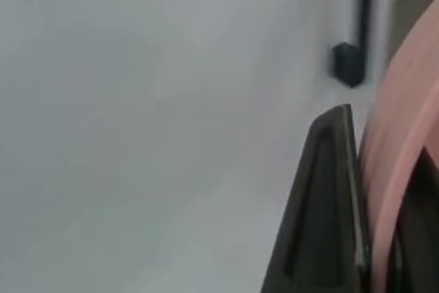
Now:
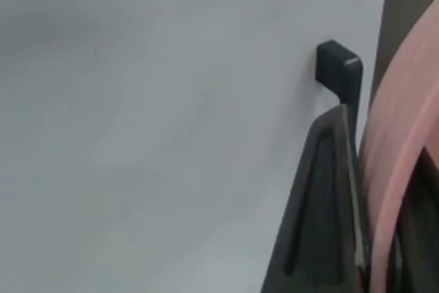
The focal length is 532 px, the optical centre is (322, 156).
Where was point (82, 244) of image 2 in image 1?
[103, 96]
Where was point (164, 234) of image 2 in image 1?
[183, 98]
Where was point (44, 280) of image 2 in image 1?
[68, 129]
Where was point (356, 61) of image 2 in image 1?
out of view
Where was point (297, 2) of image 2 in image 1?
out of view
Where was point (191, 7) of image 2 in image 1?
out of view
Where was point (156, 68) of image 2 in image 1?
out of view
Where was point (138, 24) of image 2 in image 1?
out of view
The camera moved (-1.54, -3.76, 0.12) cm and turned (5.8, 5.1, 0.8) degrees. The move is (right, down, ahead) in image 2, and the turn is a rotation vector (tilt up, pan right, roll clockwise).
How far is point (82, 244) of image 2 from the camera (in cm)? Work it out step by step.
Same point in image 1: (103, 96)
Lens distortion: small
Corrected for the turn = (103, 96) rotated by (-5.8, -5.1, -0.8) degrees = (46, 152)
Shift in y = 152 - 244 = -92 px
Pixels from centre = 152 - 156 = -4 px
Depth = (focal length * move down - pixels from centre * move ahead) / shift = (532 * (-3.76) - (-4) * 0.12) / (-92) = (-2000.32 - (-0.48)) / (-92) = -1999.84 / (-92) = 21.7 cm
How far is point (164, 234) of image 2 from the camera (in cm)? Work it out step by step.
Same point in image 1: (183, 98)
Lens distortion: small
Corrected for the turn = (183, 98) rotated by (-5.8, -5.1, -0.8) degrees = (132, 154)
Shift in y = 154 - 234 = -80 px
Pixels from centre = 154 - 156 = -2 px
Depth = (focal length * move down - pixels from centre * move ahead) / shift = (532 * (-3.76) - (-2) * 0.12) / (-80) = (-2000.32 - (-0.24)) / (-80) = -2000.08 / (-80) = 25.0 cm
